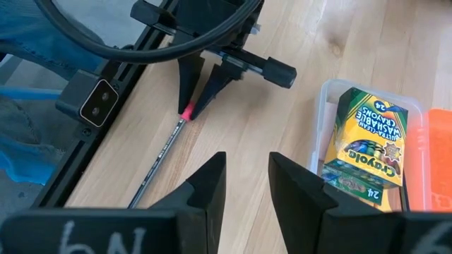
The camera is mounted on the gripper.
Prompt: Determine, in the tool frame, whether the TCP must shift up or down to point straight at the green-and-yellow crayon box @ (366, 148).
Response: down

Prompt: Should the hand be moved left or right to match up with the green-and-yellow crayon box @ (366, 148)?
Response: right

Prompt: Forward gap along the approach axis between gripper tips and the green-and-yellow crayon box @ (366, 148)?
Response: 12.4cm

